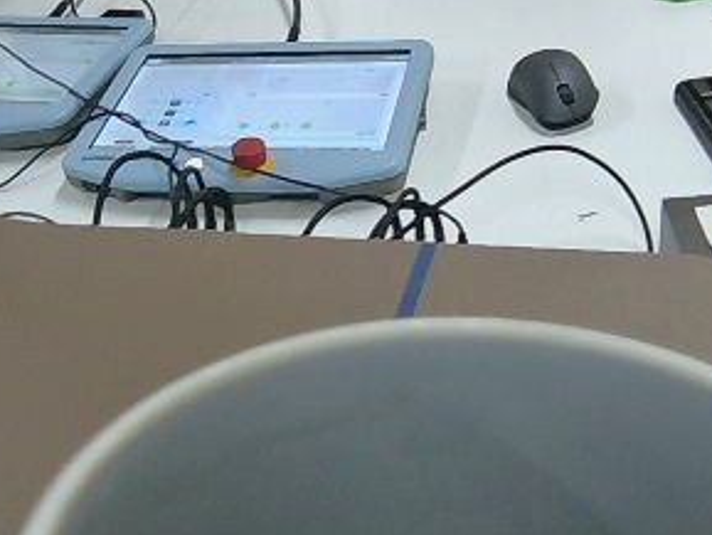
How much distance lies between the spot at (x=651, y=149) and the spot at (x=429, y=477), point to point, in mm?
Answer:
Approx. 835 mm
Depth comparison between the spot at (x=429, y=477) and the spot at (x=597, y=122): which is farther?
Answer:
The spot at (x=597, y=122)
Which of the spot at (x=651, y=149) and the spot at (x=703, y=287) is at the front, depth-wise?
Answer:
The spot at (x=703, y=287)
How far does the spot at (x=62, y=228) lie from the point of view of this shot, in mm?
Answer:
Approx. 751 mm
